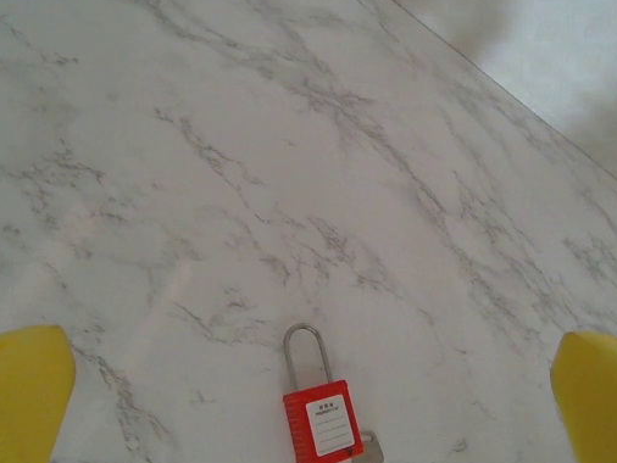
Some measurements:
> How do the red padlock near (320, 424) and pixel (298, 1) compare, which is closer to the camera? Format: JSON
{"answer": "red padlock near (320, 424)"}
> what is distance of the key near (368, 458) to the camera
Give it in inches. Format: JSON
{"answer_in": 12.6}
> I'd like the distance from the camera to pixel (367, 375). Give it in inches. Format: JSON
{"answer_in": 13.6}
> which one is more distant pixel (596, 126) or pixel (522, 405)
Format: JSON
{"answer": "pixel (596, 126)"}
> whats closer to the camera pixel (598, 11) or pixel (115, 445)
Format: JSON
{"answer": "pixel (115, 445)"}
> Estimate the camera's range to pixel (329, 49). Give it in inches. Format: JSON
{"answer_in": 18.3}
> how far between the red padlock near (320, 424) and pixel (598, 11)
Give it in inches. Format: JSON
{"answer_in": 19.3}
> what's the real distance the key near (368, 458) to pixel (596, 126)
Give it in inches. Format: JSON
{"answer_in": 19.6}
